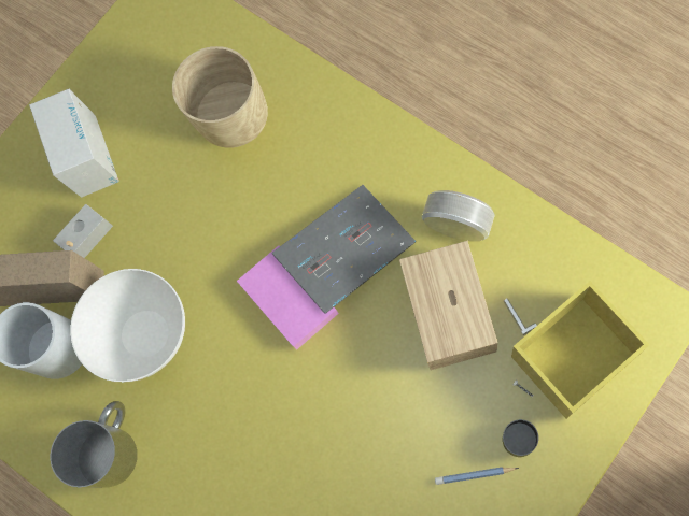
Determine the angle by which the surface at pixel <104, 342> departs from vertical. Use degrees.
39 deg.

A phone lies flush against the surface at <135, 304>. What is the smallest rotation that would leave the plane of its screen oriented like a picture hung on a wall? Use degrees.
43 deg.

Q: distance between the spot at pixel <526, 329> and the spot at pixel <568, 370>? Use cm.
7 cm.

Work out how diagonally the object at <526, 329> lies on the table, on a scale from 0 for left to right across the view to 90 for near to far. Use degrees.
62 deg.

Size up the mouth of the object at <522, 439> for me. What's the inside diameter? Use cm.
4 cm.

